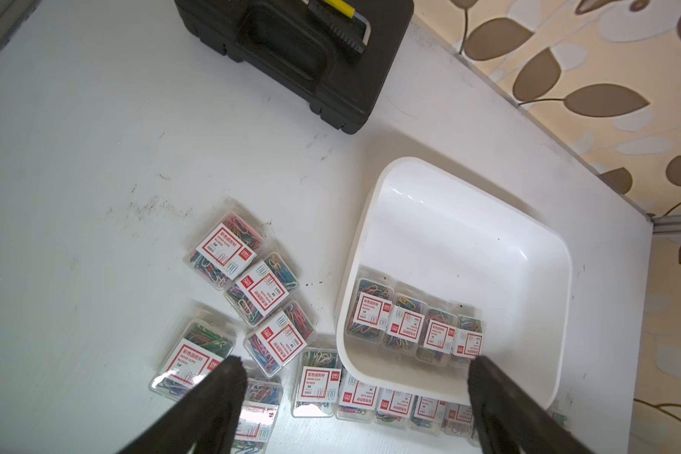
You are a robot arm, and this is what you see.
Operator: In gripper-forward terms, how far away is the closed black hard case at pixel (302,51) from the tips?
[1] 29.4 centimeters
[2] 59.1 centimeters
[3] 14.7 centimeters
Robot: [1] 29.4 centimeters
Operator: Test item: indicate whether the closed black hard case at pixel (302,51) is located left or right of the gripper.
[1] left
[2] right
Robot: [1] left
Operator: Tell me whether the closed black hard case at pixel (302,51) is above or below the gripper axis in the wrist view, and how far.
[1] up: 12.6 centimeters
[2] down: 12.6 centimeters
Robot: [1] up: 12.6 centimeters
